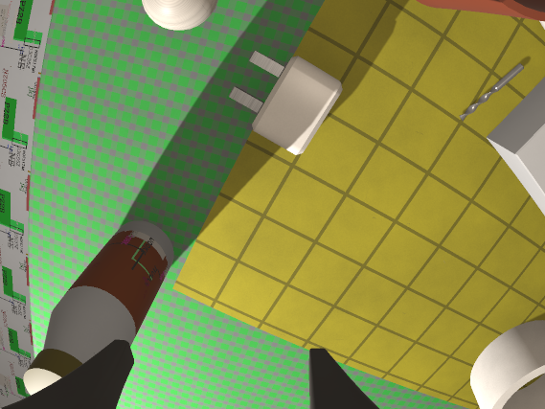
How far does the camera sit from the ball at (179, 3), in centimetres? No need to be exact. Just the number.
18
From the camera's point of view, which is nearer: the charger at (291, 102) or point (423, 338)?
charger at (291, 102)
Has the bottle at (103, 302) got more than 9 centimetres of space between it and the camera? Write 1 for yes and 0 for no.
1
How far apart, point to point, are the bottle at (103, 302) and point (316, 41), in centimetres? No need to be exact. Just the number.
17
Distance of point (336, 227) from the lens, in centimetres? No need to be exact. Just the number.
26
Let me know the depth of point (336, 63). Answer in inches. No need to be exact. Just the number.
9
